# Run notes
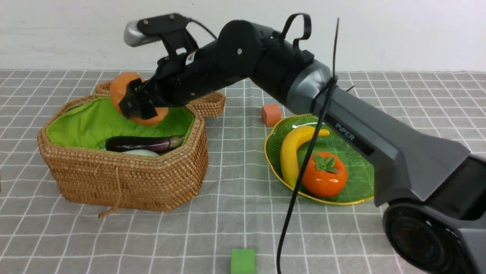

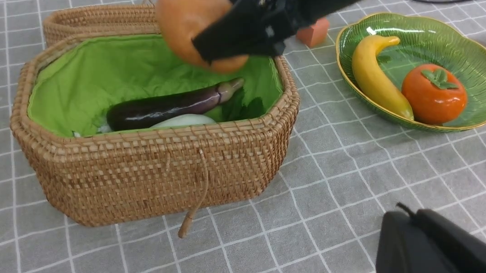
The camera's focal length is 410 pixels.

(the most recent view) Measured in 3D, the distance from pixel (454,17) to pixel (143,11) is 59.1 cm.
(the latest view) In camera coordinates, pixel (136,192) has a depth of 40.2 cm.
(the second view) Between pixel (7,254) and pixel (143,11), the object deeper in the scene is pixel (143,11).
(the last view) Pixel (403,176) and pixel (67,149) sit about 40.4 cm from each other.
